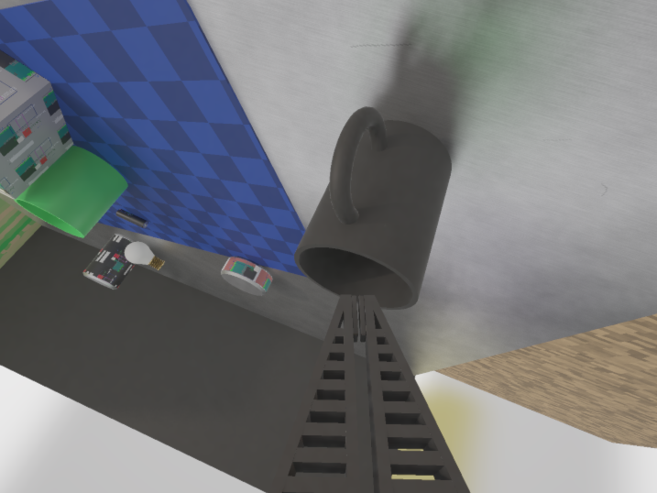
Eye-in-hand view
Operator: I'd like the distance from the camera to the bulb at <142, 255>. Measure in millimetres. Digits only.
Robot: 684
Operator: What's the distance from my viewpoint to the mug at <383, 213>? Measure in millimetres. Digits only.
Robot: 161
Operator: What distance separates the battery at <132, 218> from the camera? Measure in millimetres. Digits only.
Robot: 540
